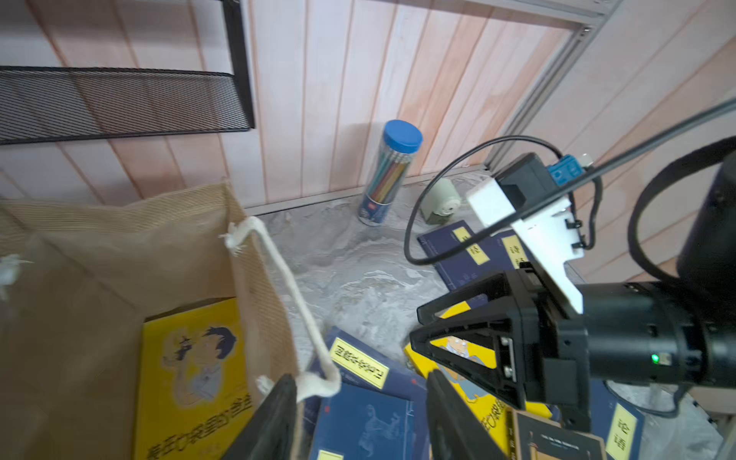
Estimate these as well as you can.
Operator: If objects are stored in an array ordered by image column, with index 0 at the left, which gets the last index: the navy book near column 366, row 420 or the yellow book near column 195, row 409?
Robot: The navy book.
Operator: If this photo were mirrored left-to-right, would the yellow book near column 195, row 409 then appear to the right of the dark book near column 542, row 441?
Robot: Yes.
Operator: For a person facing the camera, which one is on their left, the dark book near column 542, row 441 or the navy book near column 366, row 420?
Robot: The dark book.
